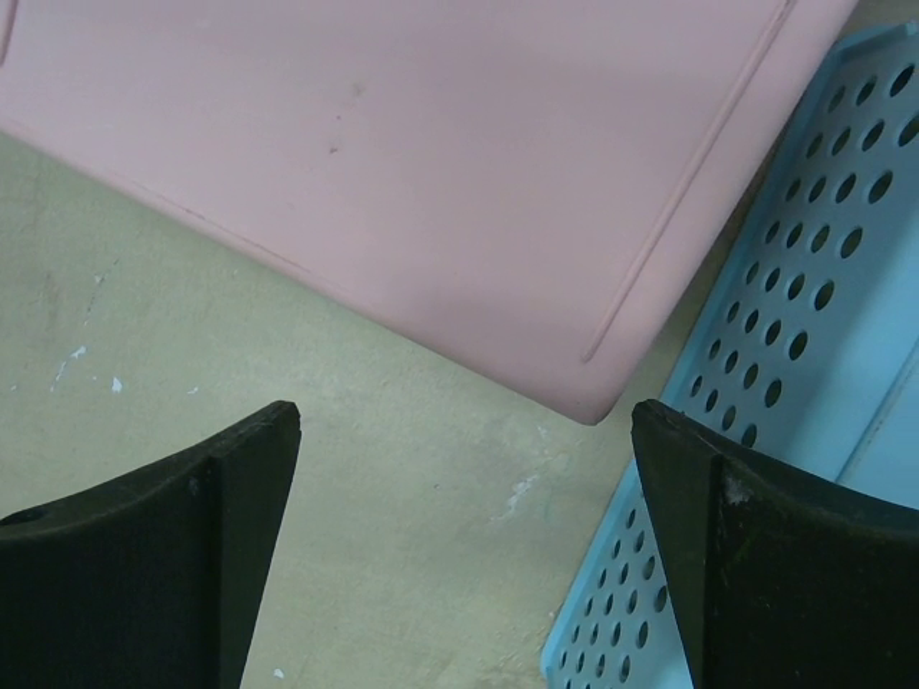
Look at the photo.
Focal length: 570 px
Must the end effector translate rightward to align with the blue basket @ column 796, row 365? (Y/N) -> Y
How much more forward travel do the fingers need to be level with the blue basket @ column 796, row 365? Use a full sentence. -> Ignoring sideways offset, the blue basket @ column 796, row 365 is ahead of the fingertips along the tool axis by 1 centimetre.
